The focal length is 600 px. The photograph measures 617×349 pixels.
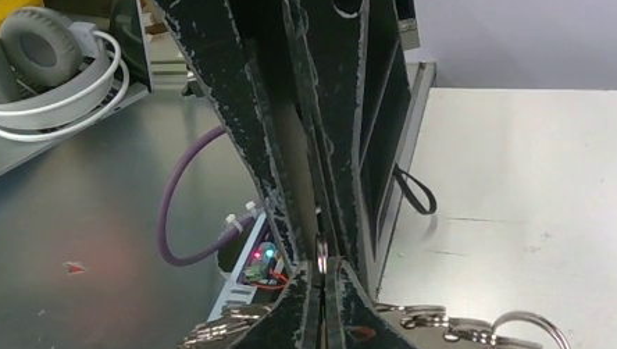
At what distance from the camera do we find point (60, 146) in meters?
0.717

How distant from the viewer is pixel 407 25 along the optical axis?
195 mm

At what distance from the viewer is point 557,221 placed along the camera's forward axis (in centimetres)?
48.2

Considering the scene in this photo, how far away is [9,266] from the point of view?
56.5cm

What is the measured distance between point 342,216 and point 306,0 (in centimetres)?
5.4

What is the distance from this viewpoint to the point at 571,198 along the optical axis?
0.500 meters

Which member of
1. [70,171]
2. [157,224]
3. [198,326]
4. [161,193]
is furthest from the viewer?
[70,171]

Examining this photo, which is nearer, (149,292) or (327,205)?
(327,205)

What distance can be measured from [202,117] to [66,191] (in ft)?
0.564

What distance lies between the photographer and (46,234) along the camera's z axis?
1.943ft

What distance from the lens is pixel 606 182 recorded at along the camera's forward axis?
50.6 cm

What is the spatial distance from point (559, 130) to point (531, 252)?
167mm

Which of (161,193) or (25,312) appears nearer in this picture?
(25,312)

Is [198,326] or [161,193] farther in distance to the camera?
[161,193]

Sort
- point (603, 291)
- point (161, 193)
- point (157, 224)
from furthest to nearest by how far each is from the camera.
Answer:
point (161, 193)
point (157, 224)
point (603, 291)

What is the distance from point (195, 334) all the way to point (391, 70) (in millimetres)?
324

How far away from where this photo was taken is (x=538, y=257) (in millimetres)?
457

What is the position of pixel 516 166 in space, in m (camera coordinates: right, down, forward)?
(0.191, -0.007, 0.544)

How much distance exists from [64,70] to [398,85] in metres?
0.663

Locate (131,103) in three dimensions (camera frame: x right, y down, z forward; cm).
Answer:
(-21.2, -8.5, 73.3)

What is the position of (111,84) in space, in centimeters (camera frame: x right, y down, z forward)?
(-23.2, -10.6, 72.2)

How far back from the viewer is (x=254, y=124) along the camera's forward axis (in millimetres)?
157

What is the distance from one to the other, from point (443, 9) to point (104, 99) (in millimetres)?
402
